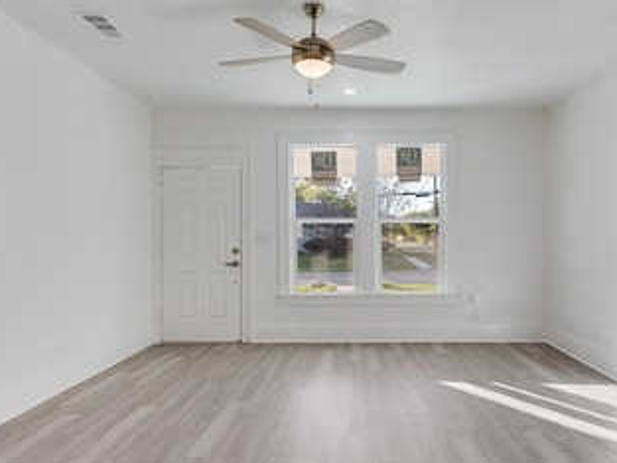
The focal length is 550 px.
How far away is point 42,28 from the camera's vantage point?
393 centimetres

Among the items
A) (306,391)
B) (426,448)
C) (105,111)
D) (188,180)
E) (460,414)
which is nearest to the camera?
(426,448)

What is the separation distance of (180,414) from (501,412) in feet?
7.10

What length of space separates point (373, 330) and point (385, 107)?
8.20 feet

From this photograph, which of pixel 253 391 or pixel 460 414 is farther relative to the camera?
pixel 253 391

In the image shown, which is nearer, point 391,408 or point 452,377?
point 391,408

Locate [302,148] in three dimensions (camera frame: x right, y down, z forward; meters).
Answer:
(-0.04, -0.96, 6.36)

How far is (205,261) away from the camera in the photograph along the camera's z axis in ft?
20.7

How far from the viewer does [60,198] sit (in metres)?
4.45

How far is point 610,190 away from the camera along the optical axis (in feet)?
14.9

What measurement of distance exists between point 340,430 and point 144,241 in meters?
3.60

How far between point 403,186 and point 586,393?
3051mm

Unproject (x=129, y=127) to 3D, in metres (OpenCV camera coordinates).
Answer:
(-1.79, -1.06, 5.72)

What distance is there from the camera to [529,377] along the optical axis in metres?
4.54

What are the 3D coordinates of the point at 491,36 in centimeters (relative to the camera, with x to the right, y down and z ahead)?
(131, -139, 380)

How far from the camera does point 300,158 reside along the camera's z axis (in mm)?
6384

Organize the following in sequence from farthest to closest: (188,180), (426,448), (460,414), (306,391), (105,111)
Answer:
(188,180) → (105,111) → (306,391) → (460,414) → (426,448)

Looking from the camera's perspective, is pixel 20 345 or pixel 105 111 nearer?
pixel 20 345

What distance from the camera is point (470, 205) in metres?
6.12

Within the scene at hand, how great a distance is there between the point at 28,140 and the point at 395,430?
10.5 ft

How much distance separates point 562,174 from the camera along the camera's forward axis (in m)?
5.59

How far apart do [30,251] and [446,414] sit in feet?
10.2

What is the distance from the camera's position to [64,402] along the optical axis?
162 inches
